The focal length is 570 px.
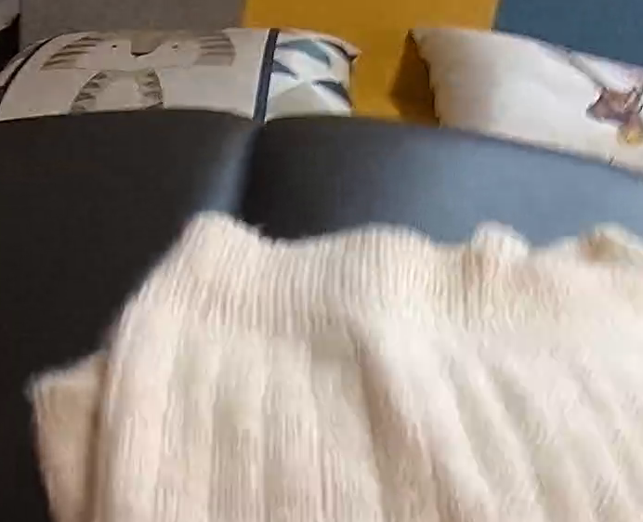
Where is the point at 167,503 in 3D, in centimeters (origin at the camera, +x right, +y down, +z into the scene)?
(-4.3, 6.4, 14.2)

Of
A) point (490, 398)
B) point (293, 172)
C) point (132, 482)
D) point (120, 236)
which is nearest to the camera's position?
point (132, 482)

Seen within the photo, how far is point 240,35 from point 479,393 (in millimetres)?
687

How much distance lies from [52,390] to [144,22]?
31.46 inches

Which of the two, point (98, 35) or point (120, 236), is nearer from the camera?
point (120, 236)

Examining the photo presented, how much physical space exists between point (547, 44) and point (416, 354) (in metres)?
0.802

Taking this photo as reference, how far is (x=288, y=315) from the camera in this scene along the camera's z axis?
0.664 feet

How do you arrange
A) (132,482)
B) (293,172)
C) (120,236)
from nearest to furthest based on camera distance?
(132,482) → (120,236) → (293,172)

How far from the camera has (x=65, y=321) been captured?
23.6cm

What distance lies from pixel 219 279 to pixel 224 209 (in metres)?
0.103

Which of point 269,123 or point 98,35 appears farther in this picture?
point 98,35

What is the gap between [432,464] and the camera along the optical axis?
0.157 metres

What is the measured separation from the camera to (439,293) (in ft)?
0.716

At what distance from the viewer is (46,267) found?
263mm

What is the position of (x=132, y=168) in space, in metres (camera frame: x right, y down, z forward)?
(-0.115, -0.060, 0.334)

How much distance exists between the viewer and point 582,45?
33.39 inches

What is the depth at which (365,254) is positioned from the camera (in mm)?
224

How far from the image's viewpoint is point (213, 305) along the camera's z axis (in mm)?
203

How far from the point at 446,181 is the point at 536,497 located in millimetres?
233

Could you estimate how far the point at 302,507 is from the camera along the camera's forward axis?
14.6 centimetres

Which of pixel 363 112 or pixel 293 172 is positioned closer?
pixel 293 172

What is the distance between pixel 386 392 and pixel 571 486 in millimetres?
66

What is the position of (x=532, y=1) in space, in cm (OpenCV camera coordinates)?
(31.9, -43.9, 81.6)
